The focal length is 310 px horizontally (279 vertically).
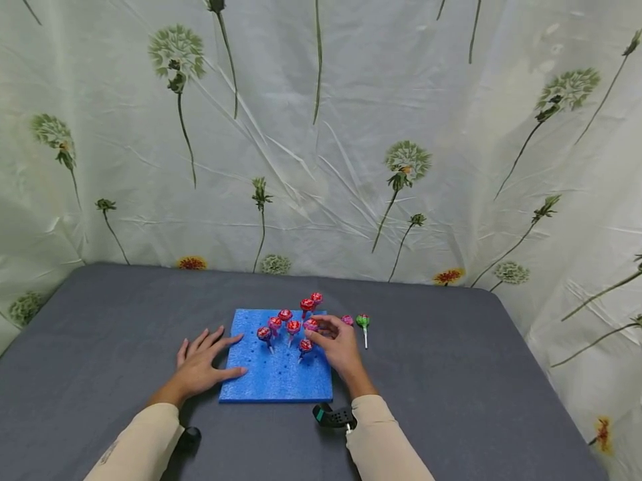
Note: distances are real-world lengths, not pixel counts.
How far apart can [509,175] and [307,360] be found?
561mm

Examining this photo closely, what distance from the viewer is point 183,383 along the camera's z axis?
46.9 cm

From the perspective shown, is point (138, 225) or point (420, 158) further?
point (138, 225)

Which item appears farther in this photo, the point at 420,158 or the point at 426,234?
the point at 426,234

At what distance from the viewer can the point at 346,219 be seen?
666 millimetres

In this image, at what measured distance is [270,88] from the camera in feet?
1.59

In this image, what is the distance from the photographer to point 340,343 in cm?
52.4

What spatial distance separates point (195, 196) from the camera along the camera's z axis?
2.005ft

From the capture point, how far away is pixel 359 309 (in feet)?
2.30

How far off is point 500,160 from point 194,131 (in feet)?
1.83

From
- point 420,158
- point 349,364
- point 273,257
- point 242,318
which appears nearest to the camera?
point 349,364

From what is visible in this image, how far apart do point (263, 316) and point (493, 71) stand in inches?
24.36

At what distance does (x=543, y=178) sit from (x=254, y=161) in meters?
0.57

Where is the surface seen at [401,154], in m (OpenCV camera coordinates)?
(0.145, -0.172, 0.563)

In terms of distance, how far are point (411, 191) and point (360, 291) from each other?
29.4 cm

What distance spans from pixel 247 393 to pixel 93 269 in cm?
48.8

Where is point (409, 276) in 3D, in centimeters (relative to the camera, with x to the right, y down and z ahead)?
(21.8, 9.9, 76.9)

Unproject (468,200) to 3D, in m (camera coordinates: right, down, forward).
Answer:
(0.291, -0.088, 0.613)

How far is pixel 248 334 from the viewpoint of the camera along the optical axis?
0.60 meters

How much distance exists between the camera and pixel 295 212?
0.65m

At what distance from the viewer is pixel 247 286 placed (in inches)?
28.34

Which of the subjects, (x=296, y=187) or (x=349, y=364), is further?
(x=296, y=187)

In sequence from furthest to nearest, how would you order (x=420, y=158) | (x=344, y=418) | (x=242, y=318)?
(x=242, y=318), (x=420, y=158), (x=344, y=418)
